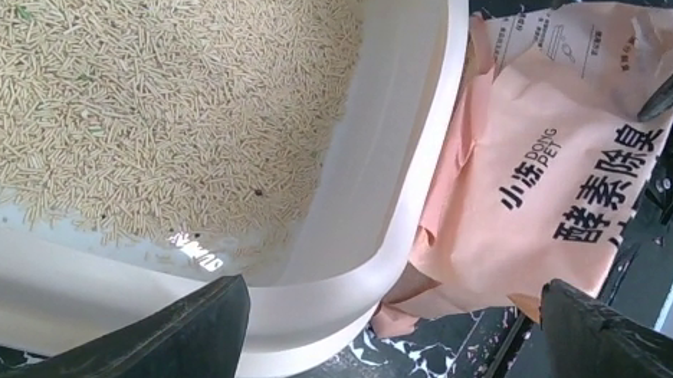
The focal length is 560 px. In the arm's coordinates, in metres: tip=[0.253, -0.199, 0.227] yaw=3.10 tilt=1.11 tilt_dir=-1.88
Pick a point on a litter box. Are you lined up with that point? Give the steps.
Litter box: pixel (39, 292)
Spot straight below the gripper: (318, 297)
Error right in the picture: about -0.084 m
Error up in the picture: about 0.001 m
Picture right, in the arm's axes = (cos(yaw), sin(yaw)) = (cos(3.10), sin(3.10)) = (-0.999, 0.042)
Picture up, in the arm's axes = (-sin(yaw), cos(yaw)) = (-0.042, -0.999)
Move = error right * picture right + error up * picture up = -0.084 * (-0.999, 0.042) + 0.001 * (-0.042, -0.999) = (0.084, -0.005) m
Goal = tip + move = (0.253, -0.199) + (0.084, -0.005) = (0.337, -0.204) m
Length of the move = sqrt(0.084^2 + (-0.005)^2) = 0.084 m
Lined up (within 0.02 m)? 0.084 >= 0.02, so no
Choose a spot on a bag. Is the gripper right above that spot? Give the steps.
Bag: pixel (547, 157)
Spot straight below the gripper: (318, 297)
Error right in the picture: about 0.133 m
Error up in the picture: about 0.078 m
Picture right, in the arm's axes = (cos(yaw), sin(yaw)) = (cos(3.10), sin(3.10)) = (-0.999, 0.042)
Picture up, in the arm's axes = (-sin(yaw), cos(yaw)) = (-0.042, -0.999)
Move = error right * picture right + error up * picture up = 0.133 * (-0.999, 0.042) + 0.078 * (-0.042, -0.999) = (-0.136, -0.072) m
Goal = tip + move = (0.253, -0.199) + (-0.136, -0.072) = (0.117, -0.271) m
Length of the move = sqrt((-0.136)^2 + (-0.072)^2) = 0.154 m
Lined up (within 0.02 m)? 0.154 >= 0.02, so no
